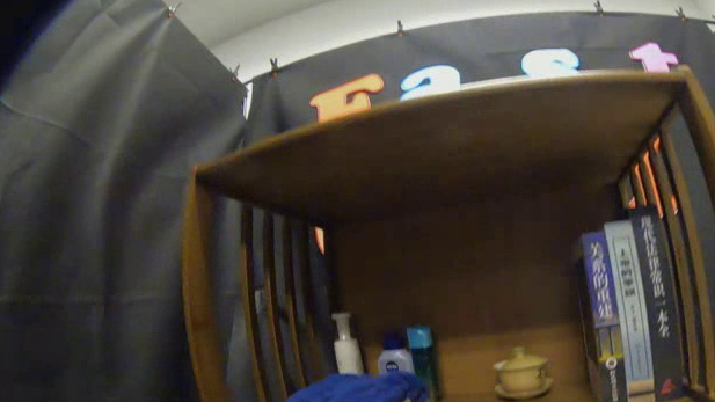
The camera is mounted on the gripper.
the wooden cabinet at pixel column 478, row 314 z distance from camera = 61 centimeters
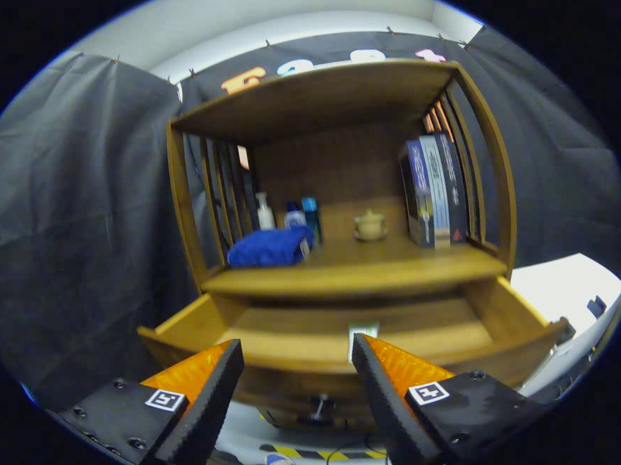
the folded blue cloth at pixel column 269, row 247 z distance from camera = 51 centimeters
